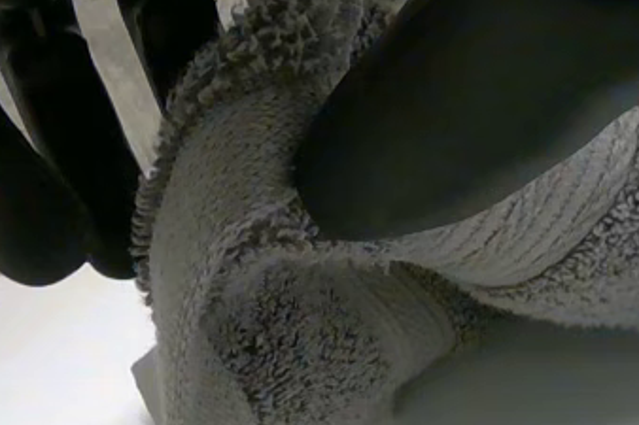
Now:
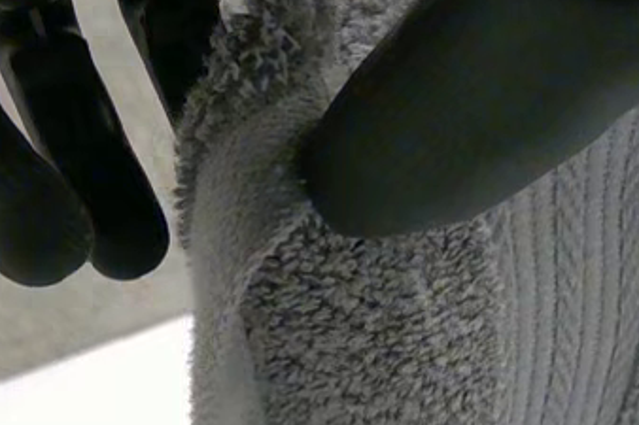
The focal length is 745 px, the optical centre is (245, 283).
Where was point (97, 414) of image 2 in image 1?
out of view
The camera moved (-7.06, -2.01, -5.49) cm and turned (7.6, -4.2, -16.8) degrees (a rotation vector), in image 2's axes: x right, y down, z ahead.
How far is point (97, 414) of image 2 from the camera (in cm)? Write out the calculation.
In image 1: out of view, so can't triangulate
Depth ~ 53.8 cm
